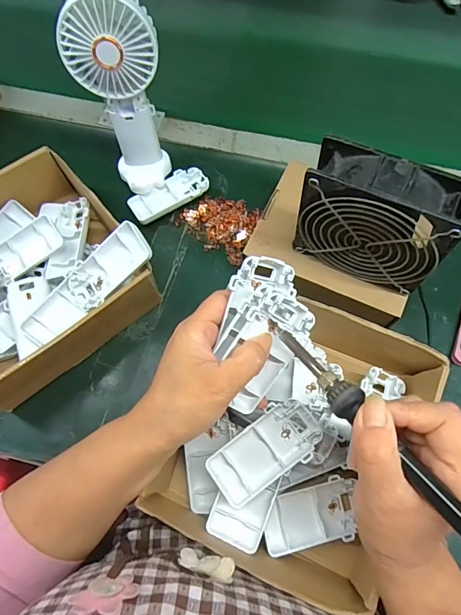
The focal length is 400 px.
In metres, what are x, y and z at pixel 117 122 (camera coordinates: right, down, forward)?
(-0.121, -0.199, 0.432)

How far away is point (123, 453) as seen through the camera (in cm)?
28.1

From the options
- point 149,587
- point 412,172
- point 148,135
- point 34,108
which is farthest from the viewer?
point 34,108

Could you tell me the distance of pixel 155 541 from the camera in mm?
366

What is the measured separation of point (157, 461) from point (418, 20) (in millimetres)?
736

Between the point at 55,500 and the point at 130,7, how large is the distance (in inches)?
15.77

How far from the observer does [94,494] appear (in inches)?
11.31

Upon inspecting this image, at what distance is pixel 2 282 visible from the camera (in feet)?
1.382

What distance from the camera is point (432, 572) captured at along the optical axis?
0.832ft

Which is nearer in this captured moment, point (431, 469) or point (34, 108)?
point (431, 469)

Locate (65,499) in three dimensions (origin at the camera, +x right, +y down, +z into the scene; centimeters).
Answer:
(-11.9, 13.8, 29.0)

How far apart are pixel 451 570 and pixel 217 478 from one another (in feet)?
0.568

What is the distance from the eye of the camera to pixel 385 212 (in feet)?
0.976

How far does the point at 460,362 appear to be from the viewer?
15.83 inches

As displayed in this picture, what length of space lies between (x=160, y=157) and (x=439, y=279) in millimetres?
346

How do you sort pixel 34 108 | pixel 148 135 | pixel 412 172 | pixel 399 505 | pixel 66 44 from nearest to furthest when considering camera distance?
1. pixel 399 505
2. pixel 412 172
3. pixel 66 44
4. pixel 148 135
5. pixel 34 108

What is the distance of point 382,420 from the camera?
231 millimetres

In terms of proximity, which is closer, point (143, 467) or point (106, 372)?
point (143, 467)

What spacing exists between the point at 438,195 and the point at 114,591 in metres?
0.339

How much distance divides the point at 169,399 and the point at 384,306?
0.737ft

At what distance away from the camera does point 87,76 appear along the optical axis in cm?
38.8

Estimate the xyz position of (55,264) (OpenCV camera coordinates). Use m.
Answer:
(-0.193, -0.047, 0.441)

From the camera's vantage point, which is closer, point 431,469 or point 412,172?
point 431,469
